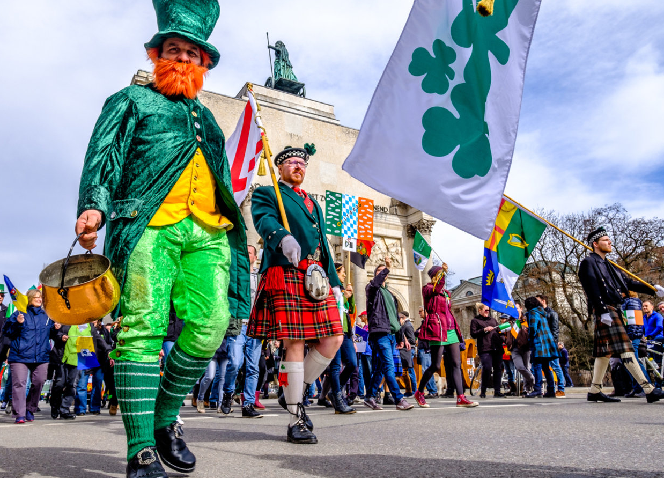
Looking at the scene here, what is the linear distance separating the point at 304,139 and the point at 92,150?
1063 inches

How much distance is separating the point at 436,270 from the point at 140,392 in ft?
20.0

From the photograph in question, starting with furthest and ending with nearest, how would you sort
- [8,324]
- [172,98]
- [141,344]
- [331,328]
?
[8,324] > [331,328] > [172,98] > [141,344]

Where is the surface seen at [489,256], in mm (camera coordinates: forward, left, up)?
(9738, -2681, -291)

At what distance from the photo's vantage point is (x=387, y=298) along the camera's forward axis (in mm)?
8695

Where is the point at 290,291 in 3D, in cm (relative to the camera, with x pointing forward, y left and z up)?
(408, 30, -38)

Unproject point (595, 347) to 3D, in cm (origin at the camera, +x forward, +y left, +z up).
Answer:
(711, -326, -134)

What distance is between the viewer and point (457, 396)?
24.7 ft

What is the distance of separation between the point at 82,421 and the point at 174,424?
18.9 feet

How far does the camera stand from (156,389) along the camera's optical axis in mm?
2632

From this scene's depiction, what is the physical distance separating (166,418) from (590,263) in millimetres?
5991

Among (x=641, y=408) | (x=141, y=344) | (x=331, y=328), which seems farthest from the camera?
(x=641, y=408)

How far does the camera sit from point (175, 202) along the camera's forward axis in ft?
9.26

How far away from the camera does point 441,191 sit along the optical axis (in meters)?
3.04

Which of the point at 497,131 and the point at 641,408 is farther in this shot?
the point at 641,408

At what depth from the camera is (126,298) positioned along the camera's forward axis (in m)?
2.63

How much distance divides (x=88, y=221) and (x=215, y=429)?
299 cm

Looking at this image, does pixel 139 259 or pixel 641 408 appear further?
pixel 641 408

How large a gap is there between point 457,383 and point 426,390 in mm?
8574

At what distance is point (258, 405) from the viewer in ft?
32.4

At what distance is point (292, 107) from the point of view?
30.7 meters

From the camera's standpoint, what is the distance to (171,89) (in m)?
3.04

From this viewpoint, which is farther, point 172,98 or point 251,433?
point 251,433
